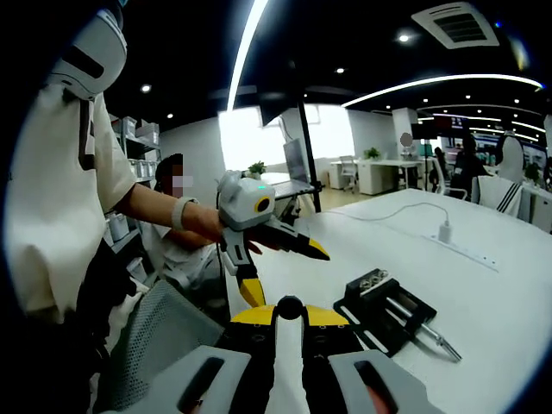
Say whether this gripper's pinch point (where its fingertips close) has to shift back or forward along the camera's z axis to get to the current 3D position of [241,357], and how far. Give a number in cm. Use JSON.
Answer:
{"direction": "back", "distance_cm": 7.4}

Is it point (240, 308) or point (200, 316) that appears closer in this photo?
point (200, 316)

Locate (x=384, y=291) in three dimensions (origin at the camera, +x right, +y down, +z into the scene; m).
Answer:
(0.162, 0.118, 0.254)

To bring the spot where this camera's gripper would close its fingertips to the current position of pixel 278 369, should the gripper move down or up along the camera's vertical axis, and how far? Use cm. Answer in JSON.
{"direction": "down", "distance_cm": 15.2}

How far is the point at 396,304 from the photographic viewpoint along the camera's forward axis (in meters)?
0.224

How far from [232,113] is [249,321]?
4613 millimetres

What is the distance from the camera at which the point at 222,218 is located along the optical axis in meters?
0.273

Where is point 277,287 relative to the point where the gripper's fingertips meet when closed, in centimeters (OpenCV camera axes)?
(-2.3, 8.9, 25.8)

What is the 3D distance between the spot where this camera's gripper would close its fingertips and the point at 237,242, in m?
0.142

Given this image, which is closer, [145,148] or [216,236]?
[216,236]

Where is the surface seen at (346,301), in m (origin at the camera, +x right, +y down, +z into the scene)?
(0.110, 0.149, 0.297)

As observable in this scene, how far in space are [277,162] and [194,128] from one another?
221.3 cm

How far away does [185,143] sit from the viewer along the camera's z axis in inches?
140.30

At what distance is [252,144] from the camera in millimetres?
4008

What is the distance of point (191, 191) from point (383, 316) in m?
4.444

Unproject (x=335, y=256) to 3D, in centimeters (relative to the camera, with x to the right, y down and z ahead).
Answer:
(13.1, 9.9, 46.7)

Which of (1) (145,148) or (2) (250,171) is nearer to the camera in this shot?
(1) (145,148)

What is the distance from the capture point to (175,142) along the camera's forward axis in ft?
11.421

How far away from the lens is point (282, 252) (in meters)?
0.537

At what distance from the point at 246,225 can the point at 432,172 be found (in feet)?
14.115

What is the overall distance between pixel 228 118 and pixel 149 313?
14.773 ft

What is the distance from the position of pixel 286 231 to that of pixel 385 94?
5295 millimetres

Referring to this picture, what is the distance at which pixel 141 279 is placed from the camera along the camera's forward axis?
4.242ft

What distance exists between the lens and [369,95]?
136.92 inches

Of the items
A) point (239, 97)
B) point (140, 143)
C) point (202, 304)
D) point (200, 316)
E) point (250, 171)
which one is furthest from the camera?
point (239, 97)

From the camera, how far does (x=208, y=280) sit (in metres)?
0.809

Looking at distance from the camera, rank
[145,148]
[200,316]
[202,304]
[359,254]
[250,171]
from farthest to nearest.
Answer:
[250,171], [145,148], [202,304], [359,254], [200,316]
